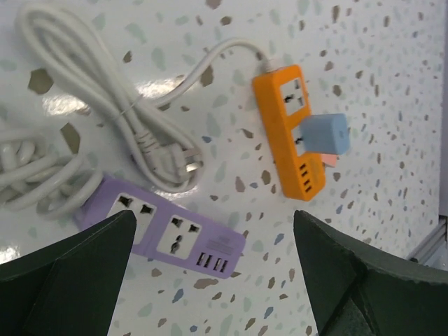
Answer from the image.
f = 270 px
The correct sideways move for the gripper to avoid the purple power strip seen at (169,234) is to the right.
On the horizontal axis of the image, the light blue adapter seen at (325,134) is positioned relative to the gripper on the right.
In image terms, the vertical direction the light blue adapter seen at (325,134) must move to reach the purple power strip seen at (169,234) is down.
